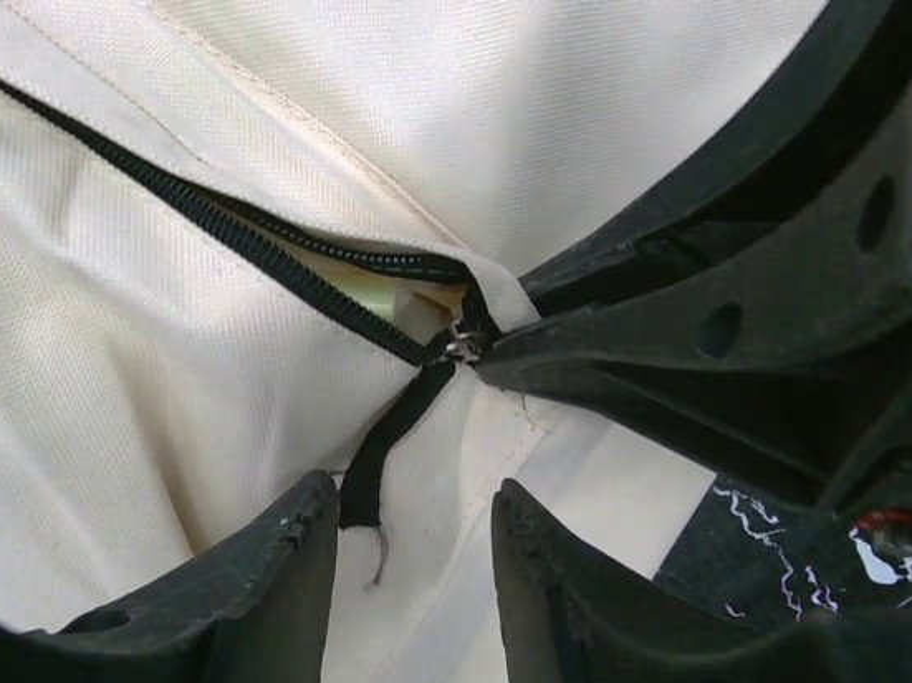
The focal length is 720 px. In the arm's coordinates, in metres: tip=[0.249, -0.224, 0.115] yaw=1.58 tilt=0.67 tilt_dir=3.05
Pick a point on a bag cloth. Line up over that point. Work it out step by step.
Bag cloth: pixel (42, 389)
Where the gripper would land: (403, 451)
Offset right in the image ≈ -0.075 m
Offset up in the image ≈ 0.022 m
Image right, in the arm's axes = (cos(yaw), sin(yaw)) = (cos(1.58), sin(1.58)) = (-0.009, 1.000)
Image up, in the arm's axes = (-sin(yaw), cos(yaw)) = (-1.000, -0.009)
Move = offset right × image right + offset up × image up = -0.075 × (-0.009, 1.000) + 0.022 × (-1.000, -0.009) = (-0.021, -0.075) m
New position = tip + move = (0.249, -0.224) + (-0.021, -0.075) = (0.228, -0.299) m
Distance to move = √((-0.021)² + (-0.075)²) = 0.078 m
Lined up before moving (within 0.02 m)? 0.078 ≥ 0.02, so no
